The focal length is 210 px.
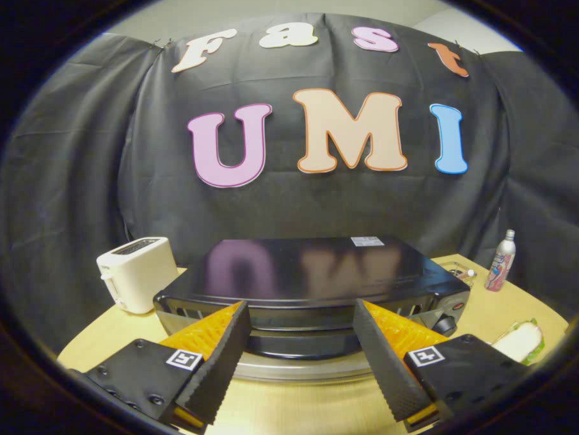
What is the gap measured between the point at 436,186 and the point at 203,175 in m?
0.787

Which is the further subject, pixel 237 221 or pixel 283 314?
pixel 237 221

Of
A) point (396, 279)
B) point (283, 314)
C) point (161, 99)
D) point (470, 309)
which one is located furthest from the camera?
point (161, 99)

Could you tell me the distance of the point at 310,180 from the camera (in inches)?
23.94

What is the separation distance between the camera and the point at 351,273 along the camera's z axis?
0.690ft

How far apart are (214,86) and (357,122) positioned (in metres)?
0.515

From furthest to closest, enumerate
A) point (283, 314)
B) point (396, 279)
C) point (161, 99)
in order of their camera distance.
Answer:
point (161, 99)
point (396, 279)
point (283, 314)

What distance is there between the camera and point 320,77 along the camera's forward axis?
0.527 meters

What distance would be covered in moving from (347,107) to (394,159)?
0.787 ft

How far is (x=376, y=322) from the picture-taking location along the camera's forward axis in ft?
0.336

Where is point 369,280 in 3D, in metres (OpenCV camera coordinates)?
(0.080, 0.073, 0.192)

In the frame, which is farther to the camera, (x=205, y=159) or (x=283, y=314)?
(x=205, y=159)

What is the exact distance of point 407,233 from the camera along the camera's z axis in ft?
2.103

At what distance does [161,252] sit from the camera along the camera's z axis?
1.476 ft

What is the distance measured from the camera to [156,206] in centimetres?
66.1

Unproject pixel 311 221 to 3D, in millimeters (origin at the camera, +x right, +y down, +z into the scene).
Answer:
(66, 13, 641)

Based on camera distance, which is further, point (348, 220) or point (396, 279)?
point (348, 220)

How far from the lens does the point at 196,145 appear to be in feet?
1.996

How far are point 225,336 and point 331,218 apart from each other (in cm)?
57.1

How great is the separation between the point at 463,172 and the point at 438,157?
14.3 cm

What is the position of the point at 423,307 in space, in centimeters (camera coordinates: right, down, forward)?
(12.7, 9.8, 15.4)

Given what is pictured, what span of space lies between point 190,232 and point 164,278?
0.843 feet

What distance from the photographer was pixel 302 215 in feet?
2.093
